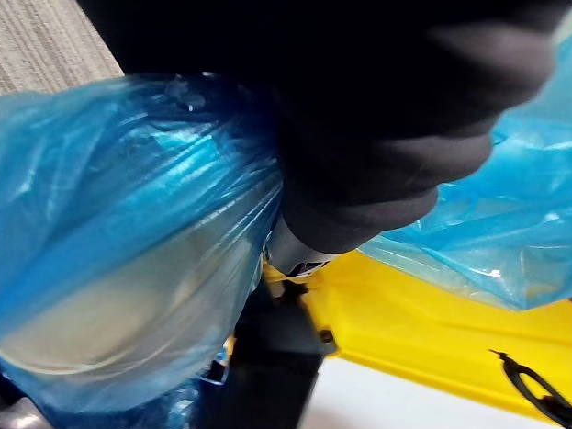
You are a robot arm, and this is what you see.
Input: From where this photo was taken, how far away is the can @ (x=113, y=314)?
Output: 11.4 cm.
Input: point (x=481, y=143) vs point (x=55, y=231), which is further away
Output: Point (x=55, y=231).
Input: Which would the camera see as farther away: point (x=463, y=145) or point (x=47, y=245)?
Output: Point (x=47, y=245).
Input: distance from camera to point (x=31, y=305)?
Output: 10.3 cm.
Input: Check: point (x=341, y=201) nearer than 5.6 cm to camera?
Output: No.
Input: Give me the range from the camera to point (x=118, y=231).
Output: 10.1 cm.
Input: Find the distance between the can @ (x=113, y=314) and point (x=31, y=305).
Output: 2.6 cm.
